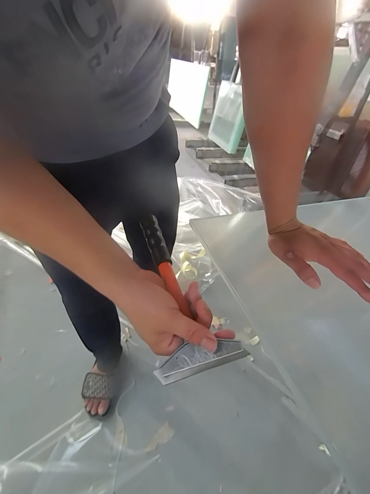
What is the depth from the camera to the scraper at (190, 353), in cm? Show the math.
Edges: (143, 218), (239, 359)
Physical size across the view ≈ 23.9 cm
Size in pixels = √((239 - 143)² + (359 - 218)²) = 171 px
Focal length ≈ 230 px
Depth = focal length × physical size / size in pixels = 230 × 23.9 / 171 = 32.1 cm
